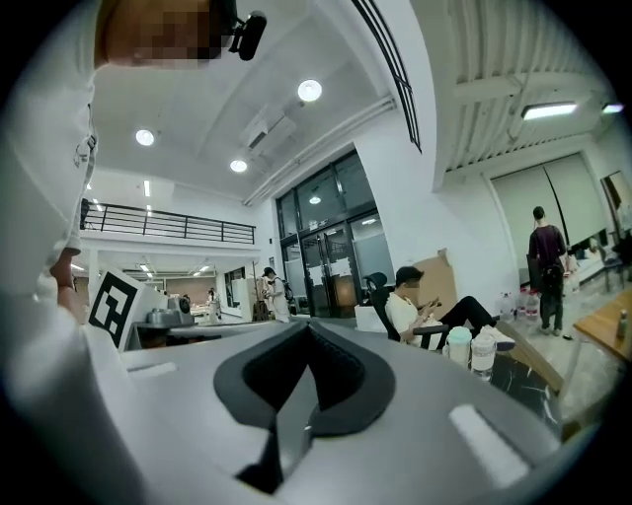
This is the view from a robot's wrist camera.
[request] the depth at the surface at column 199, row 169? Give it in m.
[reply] About 4.29 meters.
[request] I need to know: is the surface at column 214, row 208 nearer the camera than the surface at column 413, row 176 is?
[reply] No.
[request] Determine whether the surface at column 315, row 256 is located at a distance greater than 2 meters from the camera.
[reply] Yes.
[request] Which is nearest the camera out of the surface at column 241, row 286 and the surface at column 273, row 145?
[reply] The surface at column 273, row 145.
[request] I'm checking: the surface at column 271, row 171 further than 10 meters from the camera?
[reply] No.
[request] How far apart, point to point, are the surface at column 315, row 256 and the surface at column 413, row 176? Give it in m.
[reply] About 3.34 meters.
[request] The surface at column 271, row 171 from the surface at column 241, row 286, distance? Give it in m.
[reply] About 4.89 meters.
